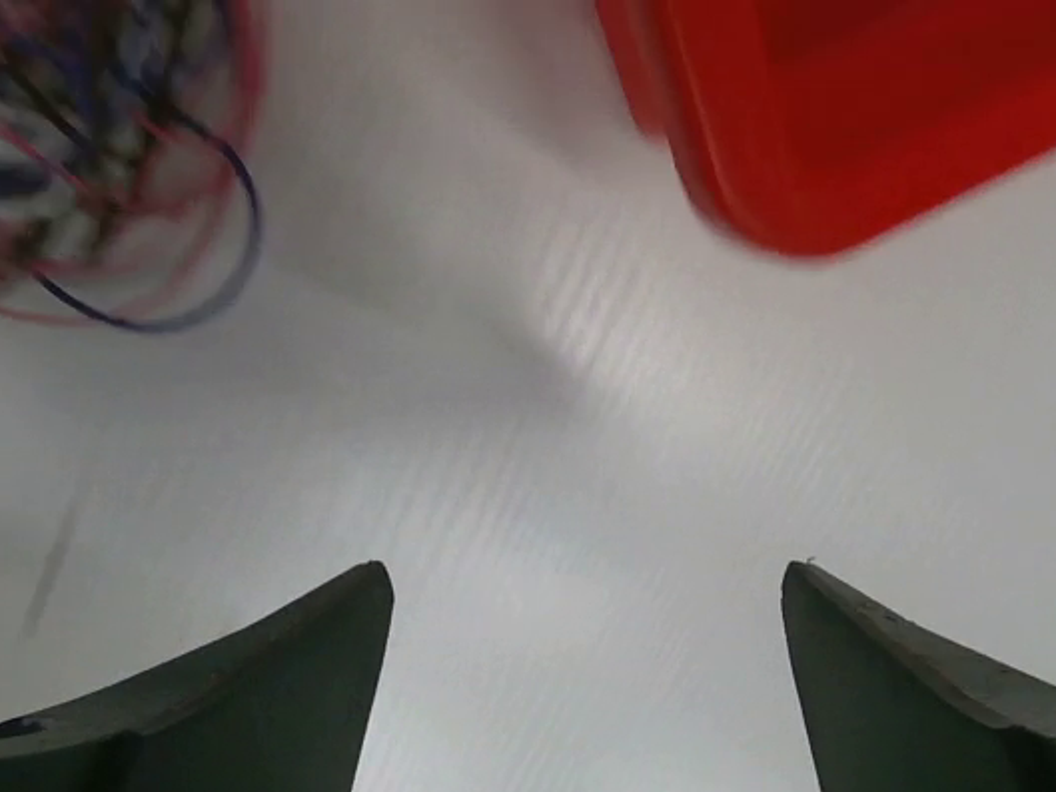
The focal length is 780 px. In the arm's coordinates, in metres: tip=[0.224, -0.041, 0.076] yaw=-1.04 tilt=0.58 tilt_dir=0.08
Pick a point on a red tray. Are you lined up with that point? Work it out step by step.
Red tray: pixel (891, 138)
Where the gripper would land: (490, 469)
Offset right in the picture ≈ 0.059 m
Offset up in the picture ≈ 0.080 m
Picture right, in the arm's axes = (cos(yaw), sin(yaw)) = (cos(-1.04), sin(-1.04)) = (0.506, -0.862)
Picture up, in the arm's axes = (-sin(yaw), cos(yaw)) = (0.862, 0.506)
Move = offset right · picture right + offset up · picture up = 0.059 · (0.506, -0.862) + 0.080 · (0.862, 0.506) = (0.099, -0.010) m
Target = tip + move = (0.224, -0.041) + (0.099, -0.010) = (0.323, -0.051) m
Distance to move = √(0.099² + (-0.010)²) = 0.100 m
Lined up (within 0.02 m)? 0.100 ≥ 0.02, so no
